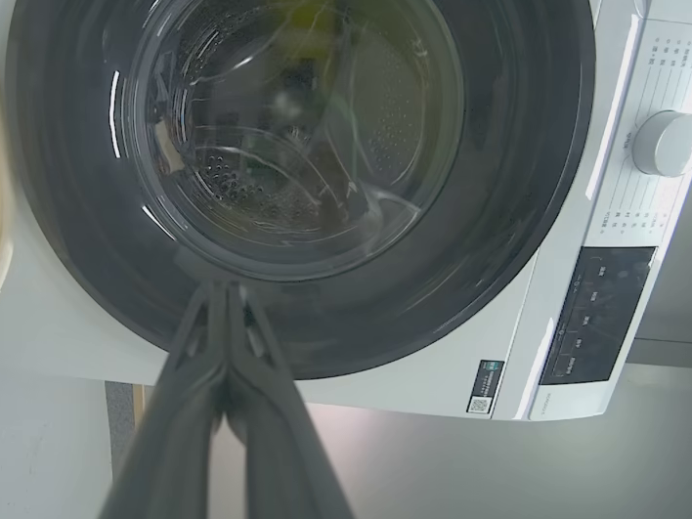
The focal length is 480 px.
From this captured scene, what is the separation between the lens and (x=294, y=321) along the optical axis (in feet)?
1.47

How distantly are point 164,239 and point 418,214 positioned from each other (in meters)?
0.23

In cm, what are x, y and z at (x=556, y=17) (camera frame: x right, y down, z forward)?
(14.2, -16.6, 35.4)

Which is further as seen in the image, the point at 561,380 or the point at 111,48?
the point at 561,380

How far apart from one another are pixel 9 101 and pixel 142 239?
0.16 meters

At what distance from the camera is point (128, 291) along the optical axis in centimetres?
41.2

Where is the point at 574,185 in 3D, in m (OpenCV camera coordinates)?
(0.175, -0.058, 0.416)

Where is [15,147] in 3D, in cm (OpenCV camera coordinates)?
(-27.4, -9.4, 35.0)

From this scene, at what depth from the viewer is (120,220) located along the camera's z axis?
0.41 m

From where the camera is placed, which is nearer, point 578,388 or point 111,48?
point 111,48

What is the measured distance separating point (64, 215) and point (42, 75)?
0.12 metres

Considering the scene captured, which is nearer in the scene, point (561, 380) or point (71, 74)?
point (71, 74)

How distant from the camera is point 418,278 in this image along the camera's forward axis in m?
0.43

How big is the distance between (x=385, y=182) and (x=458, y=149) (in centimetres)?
6.7

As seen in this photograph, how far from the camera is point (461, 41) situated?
394mm

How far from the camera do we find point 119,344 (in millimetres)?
477

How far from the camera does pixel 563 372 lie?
482 millimetres

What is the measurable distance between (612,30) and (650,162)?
10.1cm

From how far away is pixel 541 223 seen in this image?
391 millimetres

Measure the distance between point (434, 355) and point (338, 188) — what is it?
17.5cm

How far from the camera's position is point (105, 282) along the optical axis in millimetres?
403
